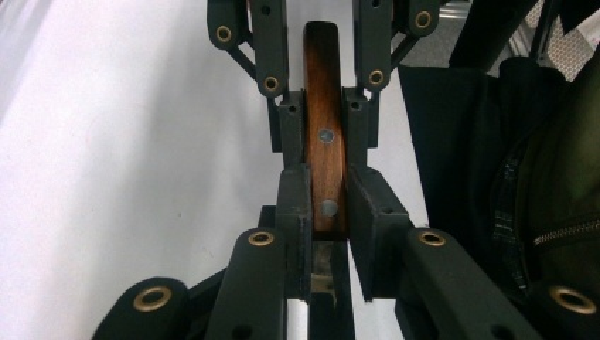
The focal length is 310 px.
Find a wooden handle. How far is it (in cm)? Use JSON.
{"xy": [326, 152], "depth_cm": 9.7}
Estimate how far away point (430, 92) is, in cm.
27.8
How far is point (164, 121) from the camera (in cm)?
17.9
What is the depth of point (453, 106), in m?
0.272
